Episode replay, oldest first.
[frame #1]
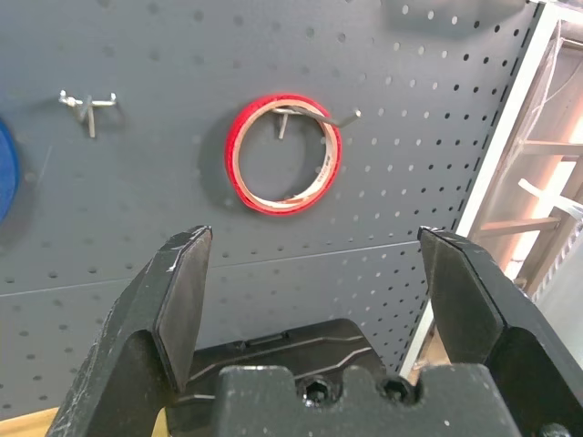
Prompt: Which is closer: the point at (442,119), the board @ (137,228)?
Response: The board @ (137,228).

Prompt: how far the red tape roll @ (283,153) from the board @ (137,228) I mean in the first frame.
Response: ~4.7 in.

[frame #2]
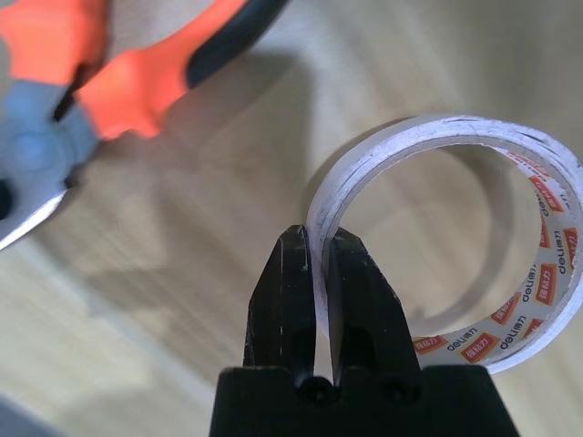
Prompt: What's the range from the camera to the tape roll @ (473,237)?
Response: ~5.3 in.

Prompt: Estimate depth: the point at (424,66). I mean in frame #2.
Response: ~4.6 in.

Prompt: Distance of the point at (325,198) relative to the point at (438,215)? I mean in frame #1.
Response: ~5.5 in.

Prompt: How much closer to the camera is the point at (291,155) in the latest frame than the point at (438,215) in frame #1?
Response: 10.1 in.

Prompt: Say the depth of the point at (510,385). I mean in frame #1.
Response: ~3.1 in.

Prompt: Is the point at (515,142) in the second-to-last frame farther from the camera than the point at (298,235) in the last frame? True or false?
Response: True.

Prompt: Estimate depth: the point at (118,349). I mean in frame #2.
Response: ~5.0 in.

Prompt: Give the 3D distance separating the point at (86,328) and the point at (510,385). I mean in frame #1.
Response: ~11.2 in.

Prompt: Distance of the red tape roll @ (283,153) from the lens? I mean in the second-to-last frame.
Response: ~10.8 in.

